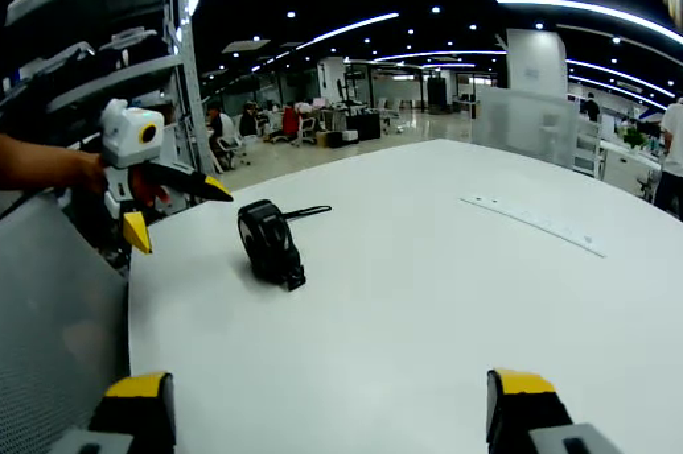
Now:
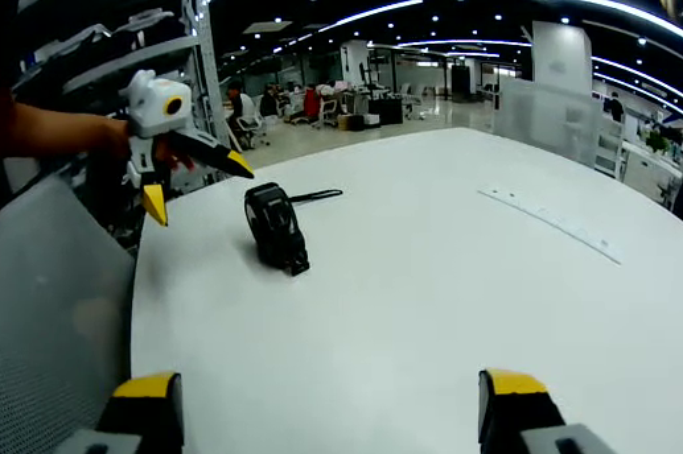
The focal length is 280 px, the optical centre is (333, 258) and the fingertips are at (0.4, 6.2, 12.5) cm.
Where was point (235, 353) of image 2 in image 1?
[236, 368]
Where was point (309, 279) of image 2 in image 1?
[305, 293]
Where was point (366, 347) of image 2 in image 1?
[367, 355]
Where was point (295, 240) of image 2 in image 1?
[289, 256]
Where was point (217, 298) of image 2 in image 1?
[214, 316]
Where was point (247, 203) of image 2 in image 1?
[241, 221]
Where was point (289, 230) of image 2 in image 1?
[284, 245]
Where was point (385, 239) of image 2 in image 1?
[376, 251]
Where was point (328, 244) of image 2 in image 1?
[321, 259]
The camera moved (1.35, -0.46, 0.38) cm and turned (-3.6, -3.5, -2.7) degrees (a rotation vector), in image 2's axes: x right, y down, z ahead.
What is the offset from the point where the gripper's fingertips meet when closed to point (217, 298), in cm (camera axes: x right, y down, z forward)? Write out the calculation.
Match in image 1: (214, 316)
Lens distortion: too large to triangulate
Depth by eye: about 28.7 cm
Right of the camera: about -12.8 cm
Down from the camera: about 4.4 cm
Offset = (right, down, depth) - fingertips = (-12.8, 4.4, 28.7) - (0.4, 6.2, 12.5) = (-13.2, -1.8, 16.2) cm
Would the fingertips close on that exact spot? no
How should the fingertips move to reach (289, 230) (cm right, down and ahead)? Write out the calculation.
Match in image 1: (284, 245)
Lens distortion: small
Without the rotation = (284, 245) rotated by (3.6, 3.5, 2.7) degrees = (302, 226)
Parallax in x = 302 - 289 = 13 px
Pixels from centre = 302 - 333 = -31 px
Depth = (focal length * move right - pixels from centre * move ahead) / parallax = (280 * 1.35 - (-31) * 0.38) / 13 = (378 - (-11.78)) / 13 = 389.78 / 13 = 30.0 cm
Right of the camera = (x - centre x) * depth / focal length = (289 - 333) * 30.0 / 280 = -4.7 cm
Down from the camera = (y - centre y) * depth / focal length = (230 - 258) * 30.0 / 280 = -3.0 cm
Offset = (right, down, depth) - fingertips = (-4.7, -3.0, 30.0) - (0.4, 6.2, 12.5) = (-5.1, -9.2, 17.5) cm
Would the fingertips close on that exact spot? no
